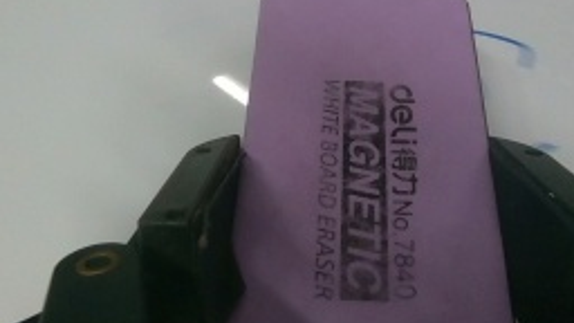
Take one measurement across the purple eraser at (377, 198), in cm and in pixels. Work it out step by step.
True size ~ 4.3 cm
Opposite edges: (238, 198), (492, 198)
Apparent size = 492 - 238 = 254 px
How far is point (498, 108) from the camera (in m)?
0.135
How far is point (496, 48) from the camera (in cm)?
14.4
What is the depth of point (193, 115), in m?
0.138
